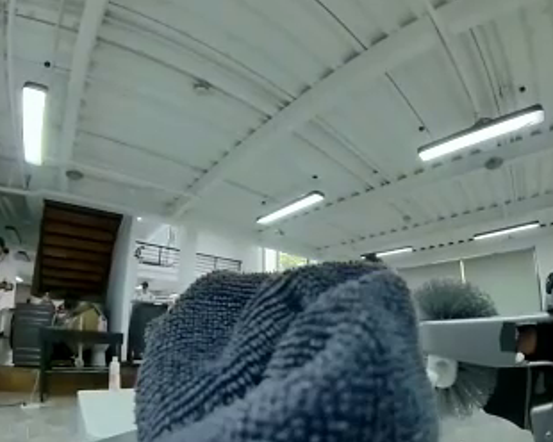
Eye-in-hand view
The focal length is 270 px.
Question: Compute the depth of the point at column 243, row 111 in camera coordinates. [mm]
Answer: Approx. 2489 millimetres

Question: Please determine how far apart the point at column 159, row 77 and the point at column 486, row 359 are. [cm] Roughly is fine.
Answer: Approx. 249 centimetres

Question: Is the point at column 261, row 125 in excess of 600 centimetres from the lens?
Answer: No

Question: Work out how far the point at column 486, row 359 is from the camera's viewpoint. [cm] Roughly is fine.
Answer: Approx. 12 centimetres

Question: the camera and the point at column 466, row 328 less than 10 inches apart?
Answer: Yes

